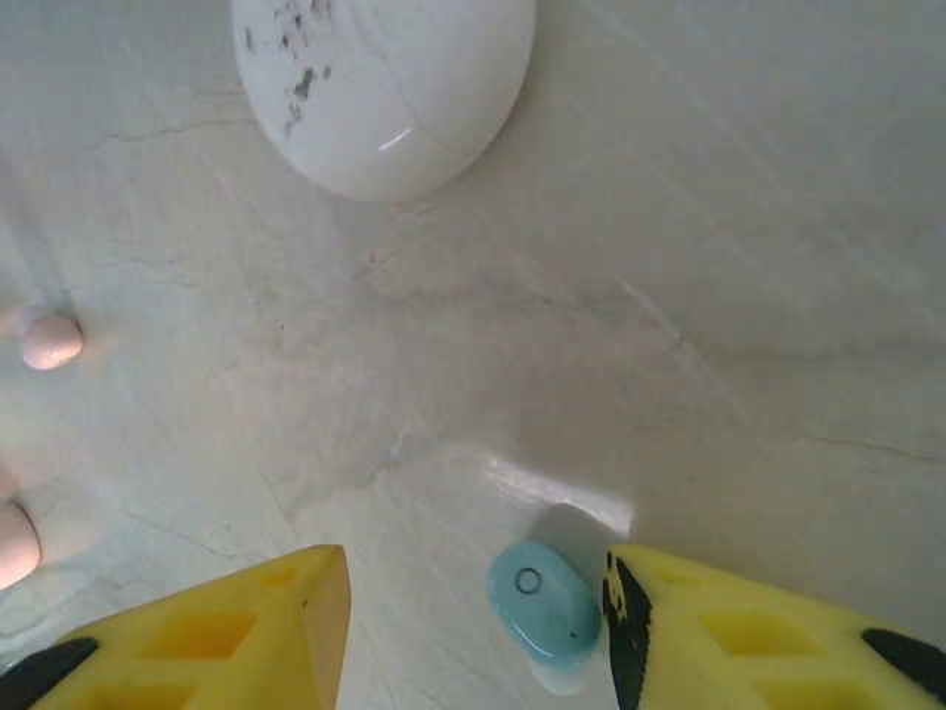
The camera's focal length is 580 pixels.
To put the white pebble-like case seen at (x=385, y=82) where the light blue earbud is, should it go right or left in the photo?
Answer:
right
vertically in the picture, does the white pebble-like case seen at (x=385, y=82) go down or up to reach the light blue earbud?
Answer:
down
